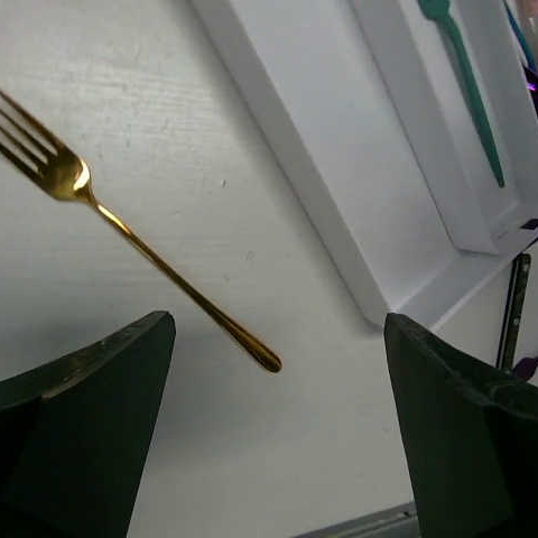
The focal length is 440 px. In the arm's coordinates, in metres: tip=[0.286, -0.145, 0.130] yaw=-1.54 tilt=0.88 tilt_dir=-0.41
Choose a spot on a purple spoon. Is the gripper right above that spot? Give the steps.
Purple spoon: pixel (527, 367)
Spot straight below the gripper: (191, 281)
Error right in the picture ≈ 0.299 m
Error up in the picture ≈ -0.094 m
Picture right, in the arm's axes = (cos(yaw), sin(yaw)) = (cos(-1.54), sin(-1.54)) = (0.031, -1.000)
Picture up, in the arm's axes = (-sin(yaw), cos(yaw)) = (1.000, 0.031)
Move = error right × picture right + error up × picture up = 0.299 × (0.031, -1.000) + (-0.094) × (1.000, 0.031) = (-0.085, -0.302) m
New position = tip + move = (0.286, -0.145) + (-0.085, -0.302) = (0.201, -0.447) m
Length of the move = √((-0.085)² + (-0.302)²) = 0.314 m
Lined up (within 0.02 m)? 0.314 ≥ 0.02, so no
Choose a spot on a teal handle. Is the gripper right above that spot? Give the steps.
Teal handle: pixel (447, 22)
Spot straight below the gripper: (191, 281)
Error right in the picture ≈ 0.172 m
Error up in the picture ≈ 0.168 m
Picture right, in the arm's axes = (cos(yaw), sin(yaw)) = (cos(-1.54), sin(-1.54)) = (0.031, -1.000)
Picture up, in the arm's axes = (-sin(yaw), cos(yaw)) = (1.000, 0.031)
Move = error right × picture right + error up × picture up = 0.172 × (0.031, -1.000) + 0.168 × (1.000, 0.031) = (0.173, -0.167) m
New position = tip + move = (0.286, -0.145) + (0.173, -0.167) = (0.459, -0.312) m
Length of the move = √(0.173² + (-0.167)²) = 0.240 m
Lined up (within 0.02 m)? 0.240 ≥ 0.02, so no
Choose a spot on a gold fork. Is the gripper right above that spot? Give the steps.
Gold fork: pixel (53, 167)
Spot straight below the gripper: (191, 281)
Error right in the picture ≈ -0.068 m
Error up in the picture ≈ 0.060 m
Picture right, in the arm's axes = (cos(yaw), sin(yaw)) = (cos(-1.54), sin(-1.54)) = (0.031, -1.000)
Picture up, in the arm's axes = (-sin(yaw), cos(yaw)) = (1.000, 0.031)
Move = error right × picture right + error up × picture up = -0.068 × (0.031, -1.000) + 0.060 × (1.000, 0.031) = (0.058, 0.070) m
New position = tip + move = (0.286, -0.145) + (0.058, 0.070) = (0.344, -0.075) m
Length of the move = √(0.058² + 0.070²) = 0.091 m
Lined up (within 0.02 m)? 0.091 ≥ 0.02, so no
